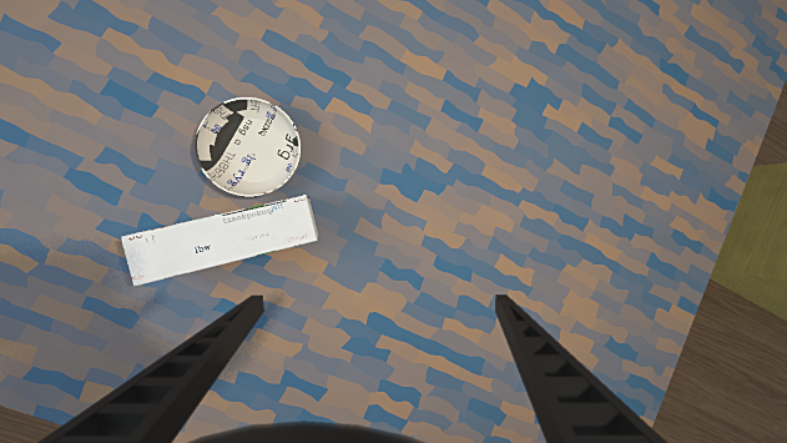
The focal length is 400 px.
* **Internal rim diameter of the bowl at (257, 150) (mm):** 85
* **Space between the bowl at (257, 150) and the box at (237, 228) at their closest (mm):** 10
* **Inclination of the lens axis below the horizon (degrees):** 80
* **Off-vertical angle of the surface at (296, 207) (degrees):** 90
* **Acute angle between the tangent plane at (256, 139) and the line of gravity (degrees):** 90
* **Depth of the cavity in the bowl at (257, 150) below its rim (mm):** 23
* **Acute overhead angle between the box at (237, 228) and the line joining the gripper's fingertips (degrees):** 13
